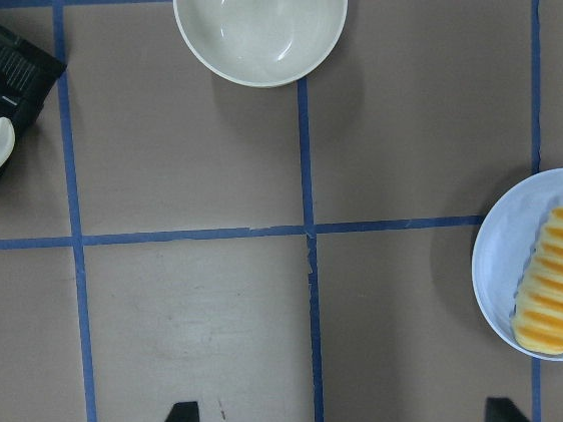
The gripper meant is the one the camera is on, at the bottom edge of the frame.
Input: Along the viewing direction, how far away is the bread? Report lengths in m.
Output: 0.468 metres
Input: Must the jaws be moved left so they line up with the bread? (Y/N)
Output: N
